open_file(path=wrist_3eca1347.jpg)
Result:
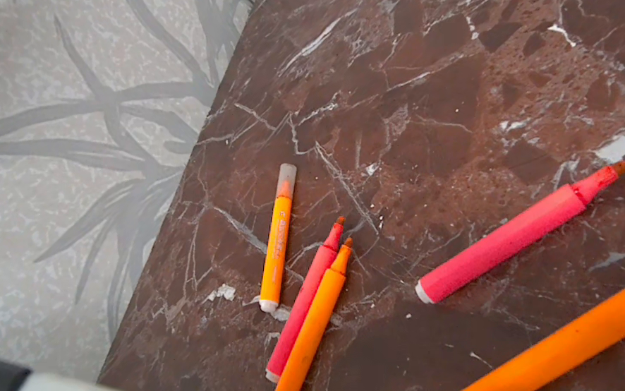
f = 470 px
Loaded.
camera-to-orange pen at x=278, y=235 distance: 41.2 cm.
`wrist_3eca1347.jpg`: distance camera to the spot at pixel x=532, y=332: 23.4 cm.
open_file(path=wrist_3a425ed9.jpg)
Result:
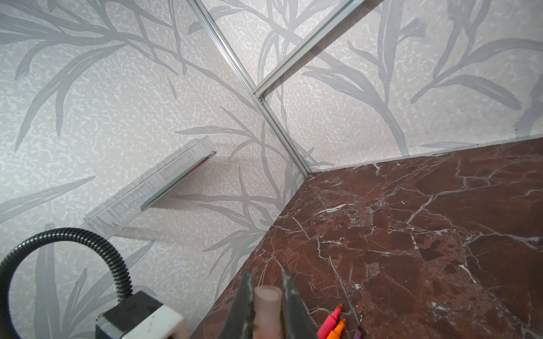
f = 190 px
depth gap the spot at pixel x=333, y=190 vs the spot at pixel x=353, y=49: 14.0 cm.
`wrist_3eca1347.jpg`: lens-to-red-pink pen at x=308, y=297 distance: 34.6 cm.
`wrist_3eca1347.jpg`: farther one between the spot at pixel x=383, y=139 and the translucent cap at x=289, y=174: The translucent cap at x=289, y=174.
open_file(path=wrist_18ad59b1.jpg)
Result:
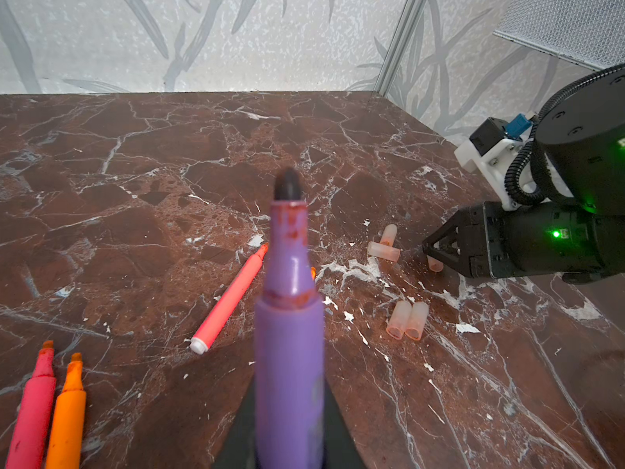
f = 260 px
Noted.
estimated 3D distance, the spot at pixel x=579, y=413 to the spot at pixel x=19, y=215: 55.9 cm.
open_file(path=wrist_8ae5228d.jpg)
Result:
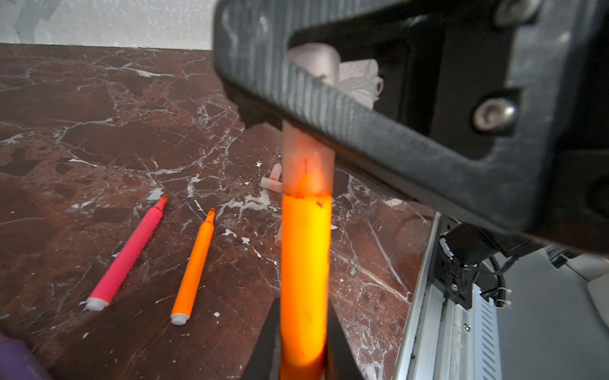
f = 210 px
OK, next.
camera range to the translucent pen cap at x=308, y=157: 5.8 cm.
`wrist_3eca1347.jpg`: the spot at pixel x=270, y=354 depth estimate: 36.7 cm.
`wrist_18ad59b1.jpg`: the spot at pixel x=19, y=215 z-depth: 23.2 cm.
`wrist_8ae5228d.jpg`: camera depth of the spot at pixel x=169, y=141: 33.2 cm.
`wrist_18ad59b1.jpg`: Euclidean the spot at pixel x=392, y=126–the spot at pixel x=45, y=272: 63.9 cm.
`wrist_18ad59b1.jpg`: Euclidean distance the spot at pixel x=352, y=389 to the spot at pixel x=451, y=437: 8.3 cm.
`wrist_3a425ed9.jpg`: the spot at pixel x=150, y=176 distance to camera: 48.2 cm.
